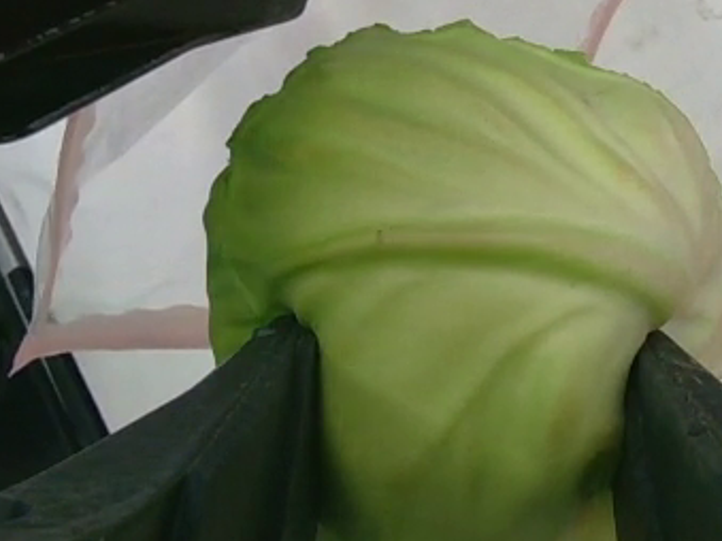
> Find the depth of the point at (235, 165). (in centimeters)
14.5 cm
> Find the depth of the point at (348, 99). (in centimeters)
13.5 cm
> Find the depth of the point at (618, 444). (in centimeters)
12.3 cm
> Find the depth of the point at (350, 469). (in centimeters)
12.8 cm
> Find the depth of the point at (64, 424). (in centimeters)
43.3 cm
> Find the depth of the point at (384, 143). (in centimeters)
13.0 cm
